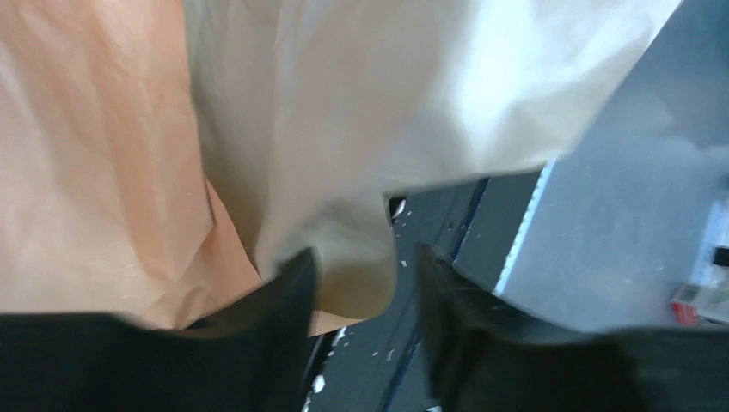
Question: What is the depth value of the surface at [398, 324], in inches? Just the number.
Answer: 10.2

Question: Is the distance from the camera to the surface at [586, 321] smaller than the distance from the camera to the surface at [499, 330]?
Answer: No

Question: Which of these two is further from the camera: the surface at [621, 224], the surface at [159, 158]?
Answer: surface at [621, 224]

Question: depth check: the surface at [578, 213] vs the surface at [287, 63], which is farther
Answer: surface at [578, 213]

